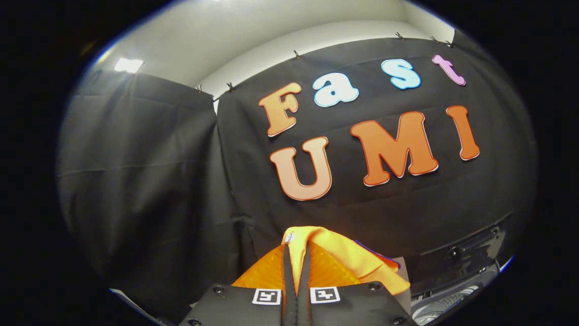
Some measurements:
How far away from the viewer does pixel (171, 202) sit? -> Roughly 20.9 inches.
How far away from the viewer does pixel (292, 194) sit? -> Roughly 32.7 inches.
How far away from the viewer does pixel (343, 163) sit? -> Roughly 28.9 inches.
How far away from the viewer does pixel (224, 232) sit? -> Roughly 28.8 inches.
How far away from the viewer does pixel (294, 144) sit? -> Roughly 33.2 inches.
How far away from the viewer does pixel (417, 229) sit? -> Roughly 21.3 inches.
